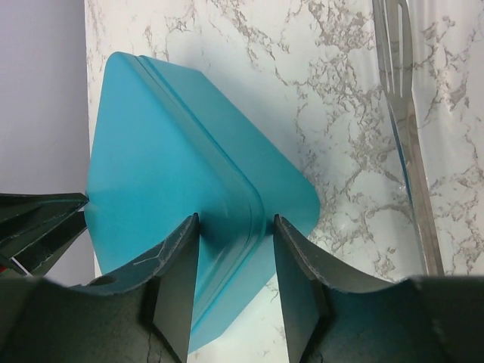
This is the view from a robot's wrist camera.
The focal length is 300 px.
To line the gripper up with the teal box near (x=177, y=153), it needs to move 3.3 cm to the left.
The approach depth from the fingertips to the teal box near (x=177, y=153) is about 4.0 cm.
